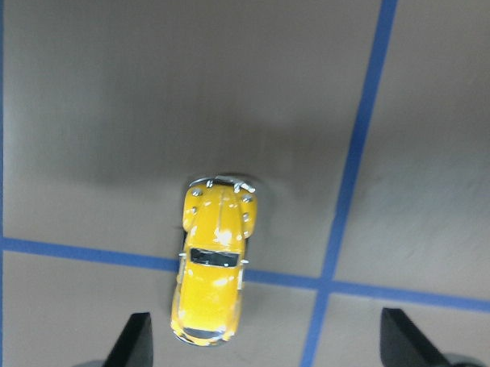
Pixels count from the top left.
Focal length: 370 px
What's the left-right and up-down distance between where the gripper is pointing and the yellow beetle car at <219, 206> in centimetres? Use a full sentence.
To center the yellow beetle car at <219, 206> on the tool axis, the gripper moves 2.1 cm to the left and 3.8 cm up.
Tell me whether the jaws would still fall short of the yellow beetle car at <219, 206> once pushed 10 cm along their axis. Answer yes or no.
No.
